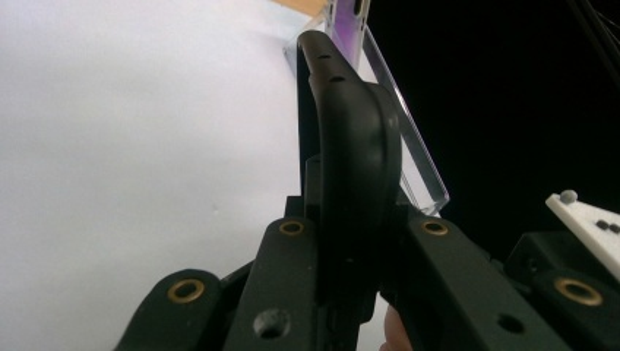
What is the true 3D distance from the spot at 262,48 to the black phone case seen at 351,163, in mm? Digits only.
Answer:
331
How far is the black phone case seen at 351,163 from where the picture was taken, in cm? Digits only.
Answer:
6.8
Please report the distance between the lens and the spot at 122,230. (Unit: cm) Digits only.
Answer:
18.9
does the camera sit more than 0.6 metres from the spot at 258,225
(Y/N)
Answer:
N
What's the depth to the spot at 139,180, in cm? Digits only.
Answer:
20.8
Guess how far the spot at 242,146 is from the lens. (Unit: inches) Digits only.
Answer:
11.1
